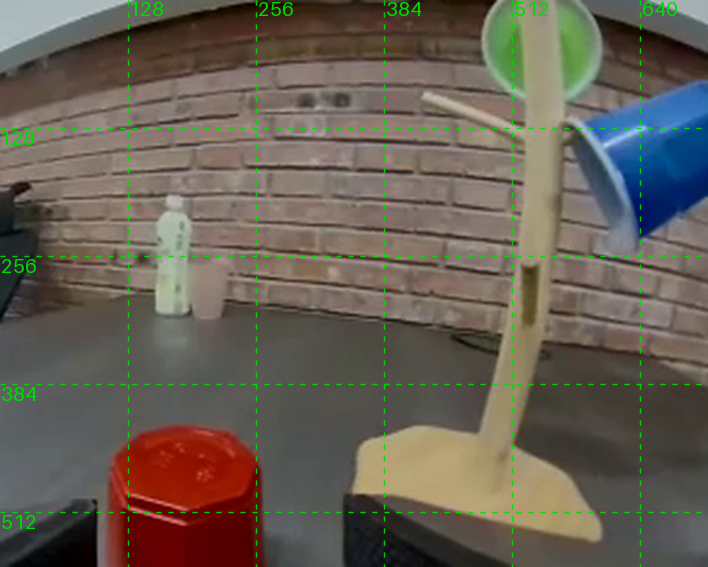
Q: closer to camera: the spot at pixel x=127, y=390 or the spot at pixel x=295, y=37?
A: The spot at pixel x=127, y=390 is nearer the lens.
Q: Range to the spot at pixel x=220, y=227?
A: It's about 780 mm away.
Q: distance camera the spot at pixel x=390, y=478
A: I'd estimate 227 mm.
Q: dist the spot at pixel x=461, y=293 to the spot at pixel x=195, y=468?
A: Around 723 mm, point to point.
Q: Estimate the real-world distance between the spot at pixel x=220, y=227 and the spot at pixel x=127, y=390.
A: That's roughly 542 mm.
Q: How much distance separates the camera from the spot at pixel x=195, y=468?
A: It's roughly 100 mm from the lens.
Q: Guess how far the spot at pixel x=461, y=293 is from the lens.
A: Close to 772 mm.
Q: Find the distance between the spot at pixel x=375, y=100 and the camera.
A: Around 743 mm.
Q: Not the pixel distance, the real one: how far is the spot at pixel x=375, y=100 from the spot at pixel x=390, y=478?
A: About 716 mm, straight-line.
